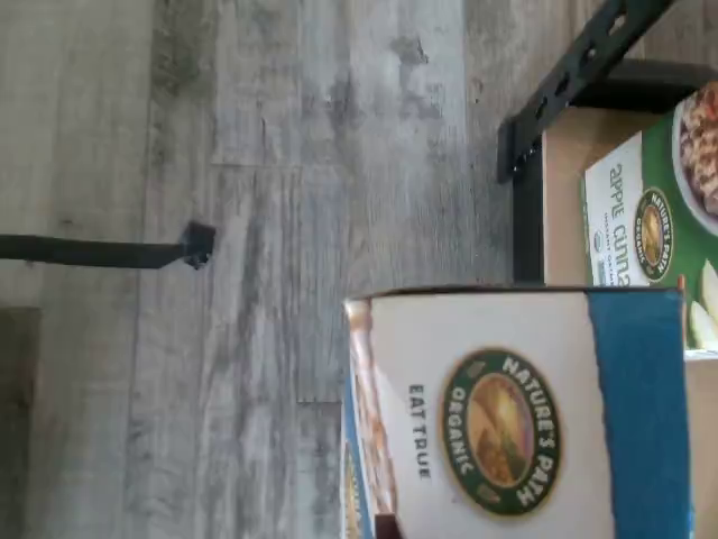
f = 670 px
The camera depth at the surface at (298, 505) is 0.48 m.
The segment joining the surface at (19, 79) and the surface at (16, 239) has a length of 0.13 m.
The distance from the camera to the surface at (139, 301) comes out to 0.50 m.
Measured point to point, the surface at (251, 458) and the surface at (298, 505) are 0.05 m apart.
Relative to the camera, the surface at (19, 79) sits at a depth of 0.52 m.
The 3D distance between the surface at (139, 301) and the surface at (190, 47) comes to 0.20 m.
